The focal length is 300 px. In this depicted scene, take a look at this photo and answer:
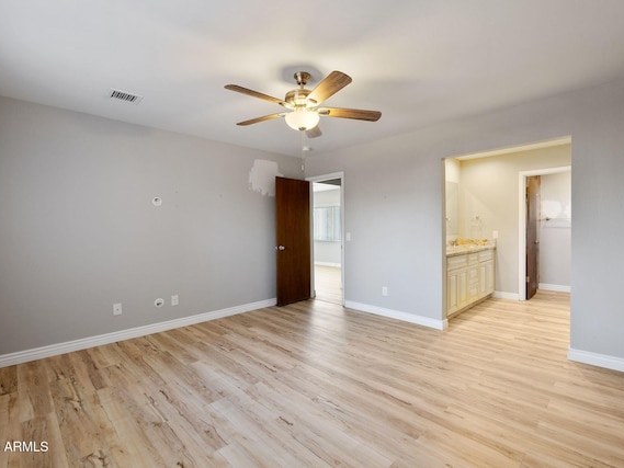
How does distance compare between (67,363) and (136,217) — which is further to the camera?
(136,217)

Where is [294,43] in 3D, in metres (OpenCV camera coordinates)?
(-0.11, -1.25, 1.96)

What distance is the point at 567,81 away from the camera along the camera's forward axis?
2.43m

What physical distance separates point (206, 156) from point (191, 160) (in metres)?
0.23

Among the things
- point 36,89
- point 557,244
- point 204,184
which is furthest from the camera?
point 557,244

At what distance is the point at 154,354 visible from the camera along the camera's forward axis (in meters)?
3.05

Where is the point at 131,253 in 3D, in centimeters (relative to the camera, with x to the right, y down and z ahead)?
(-209, 23, 353)

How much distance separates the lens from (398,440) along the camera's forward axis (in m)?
1.75

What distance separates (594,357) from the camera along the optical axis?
257 cm

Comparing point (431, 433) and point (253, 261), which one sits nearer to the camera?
point (431, 433)

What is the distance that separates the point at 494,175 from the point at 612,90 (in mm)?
2703

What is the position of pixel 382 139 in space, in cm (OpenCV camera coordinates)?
(98, -131, 411)

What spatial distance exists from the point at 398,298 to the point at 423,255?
2.33 ft

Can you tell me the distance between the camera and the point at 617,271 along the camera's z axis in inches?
97.2

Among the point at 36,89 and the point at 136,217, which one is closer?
the point at 36,89

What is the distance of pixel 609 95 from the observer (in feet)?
8.07

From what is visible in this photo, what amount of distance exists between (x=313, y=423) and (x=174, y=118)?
3.28 metres

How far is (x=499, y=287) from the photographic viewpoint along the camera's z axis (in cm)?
505

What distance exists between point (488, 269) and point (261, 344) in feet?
12.8

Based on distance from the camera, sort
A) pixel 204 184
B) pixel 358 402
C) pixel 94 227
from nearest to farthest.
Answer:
1. pixel 358 402
2. pixel 94 227
3. pixel 204 184

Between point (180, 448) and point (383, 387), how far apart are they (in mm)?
1441

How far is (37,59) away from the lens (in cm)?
220

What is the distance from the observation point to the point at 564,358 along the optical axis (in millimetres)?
2703
